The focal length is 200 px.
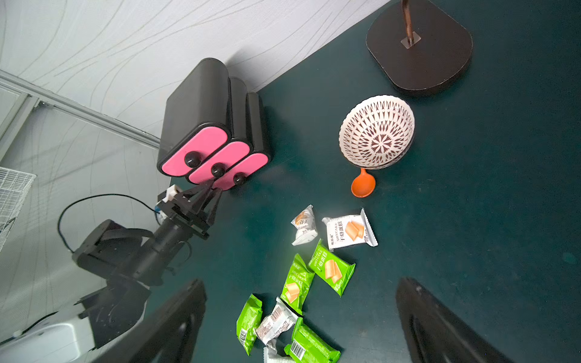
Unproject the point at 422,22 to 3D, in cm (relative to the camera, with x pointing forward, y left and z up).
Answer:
(37.8, -23.7, 26.9)

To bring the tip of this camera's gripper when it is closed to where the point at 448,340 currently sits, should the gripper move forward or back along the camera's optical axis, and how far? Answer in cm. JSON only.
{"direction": "back", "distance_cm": 3.7}

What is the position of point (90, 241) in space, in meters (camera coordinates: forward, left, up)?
(0.319, 0.321, -0.093)

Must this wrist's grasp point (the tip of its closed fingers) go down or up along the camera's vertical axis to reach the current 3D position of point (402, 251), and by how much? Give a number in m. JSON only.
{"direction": "down", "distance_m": 0.050}

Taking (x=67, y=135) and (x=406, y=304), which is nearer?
(x=406, y=304)

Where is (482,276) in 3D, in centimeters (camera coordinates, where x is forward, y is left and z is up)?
(24.2, -22.3, -11.1)

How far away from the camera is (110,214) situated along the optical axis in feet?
2.13

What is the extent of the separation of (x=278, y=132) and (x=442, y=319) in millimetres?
487

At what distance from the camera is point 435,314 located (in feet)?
0.22

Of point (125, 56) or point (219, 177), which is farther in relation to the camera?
point (125, 56)

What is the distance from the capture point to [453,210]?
0.911 feet

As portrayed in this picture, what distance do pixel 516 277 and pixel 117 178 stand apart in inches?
38.15

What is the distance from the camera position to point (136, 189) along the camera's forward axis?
2.368ft

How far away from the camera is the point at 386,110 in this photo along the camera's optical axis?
33.6 cm

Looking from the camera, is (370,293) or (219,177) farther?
(219,177)

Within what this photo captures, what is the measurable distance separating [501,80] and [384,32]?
0.736 ft

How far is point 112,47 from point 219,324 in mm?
650

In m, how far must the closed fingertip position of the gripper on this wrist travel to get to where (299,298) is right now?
0.28

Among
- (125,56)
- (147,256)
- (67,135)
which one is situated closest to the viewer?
(147,256)

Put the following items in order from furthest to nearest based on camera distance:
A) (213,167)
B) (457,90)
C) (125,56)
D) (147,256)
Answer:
1. (125,56)
2. (213,167)
3. (147,256)
4. (457,90)

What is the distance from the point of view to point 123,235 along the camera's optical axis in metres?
0.34

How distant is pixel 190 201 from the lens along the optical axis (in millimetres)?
400

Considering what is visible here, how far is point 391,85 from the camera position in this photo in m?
0.39

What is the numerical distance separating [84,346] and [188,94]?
0.43 m

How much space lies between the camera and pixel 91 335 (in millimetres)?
287

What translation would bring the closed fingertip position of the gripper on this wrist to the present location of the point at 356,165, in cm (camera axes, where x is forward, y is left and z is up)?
(23.3, -9.9, 7.0)

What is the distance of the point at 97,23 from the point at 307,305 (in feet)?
2.29
